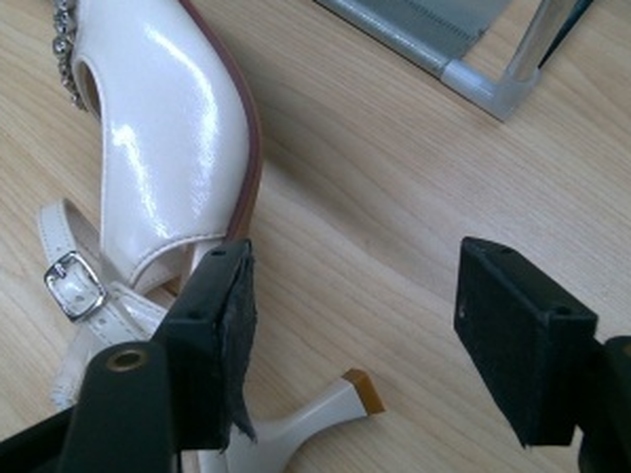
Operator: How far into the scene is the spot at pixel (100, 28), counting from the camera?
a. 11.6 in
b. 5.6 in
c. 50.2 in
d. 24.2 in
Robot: b.
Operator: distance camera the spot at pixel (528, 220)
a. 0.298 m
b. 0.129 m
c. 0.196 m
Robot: c.
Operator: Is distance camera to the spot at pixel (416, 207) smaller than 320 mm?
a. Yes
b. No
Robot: a.
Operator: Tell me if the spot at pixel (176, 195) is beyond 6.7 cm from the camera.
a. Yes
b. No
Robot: a.
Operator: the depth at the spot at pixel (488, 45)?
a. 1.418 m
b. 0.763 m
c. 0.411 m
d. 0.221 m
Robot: d.
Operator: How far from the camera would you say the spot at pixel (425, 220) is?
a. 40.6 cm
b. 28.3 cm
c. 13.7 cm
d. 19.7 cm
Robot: d.
